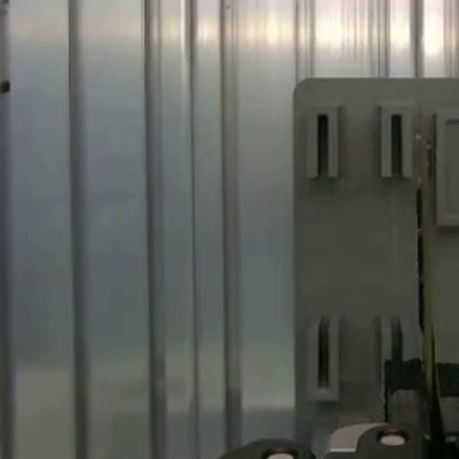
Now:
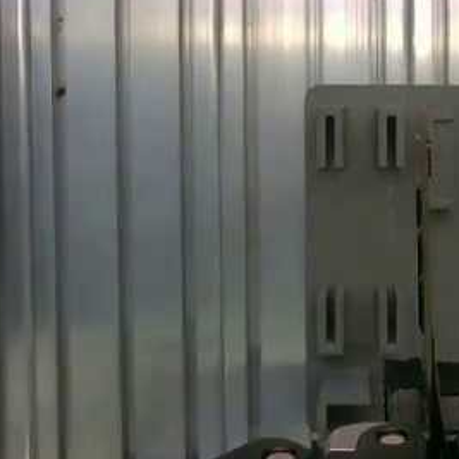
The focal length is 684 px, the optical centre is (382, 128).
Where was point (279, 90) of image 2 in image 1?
[263, 84]
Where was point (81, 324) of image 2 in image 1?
[29, 361]
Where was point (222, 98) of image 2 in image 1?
[196, 95]
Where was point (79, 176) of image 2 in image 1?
[27, 186]
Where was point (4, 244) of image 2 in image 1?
out of view
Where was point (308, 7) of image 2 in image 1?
out of view
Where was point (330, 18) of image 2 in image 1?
out of view
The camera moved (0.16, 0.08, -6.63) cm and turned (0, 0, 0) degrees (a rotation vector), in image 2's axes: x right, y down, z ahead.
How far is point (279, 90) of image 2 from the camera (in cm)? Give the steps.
Same point in image 1: (263, 84)
Lens distortion: small
With the camera's turn undone = (263, 84) rotated by (0, 0, 0) degrees = (263, 84)
Disparity in x = 263 - 279 = -16 px
Pixels from centre = 263 - 382 = -119 px
Depth = (focal length · move right - pixels from centre · move ahead) / disparity = (684 · 0.16 - (-119) · (-6.63)) / (-16) = (109.44 - 788.97) / (-16) = -679.53 / (-16) = 42.5 cm
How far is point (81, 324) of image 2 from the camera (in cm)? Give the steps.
Same point in image 1: (29, 361)
Lens distortion: too large to triangulate
Estimated depth ≈ 42.2 cm
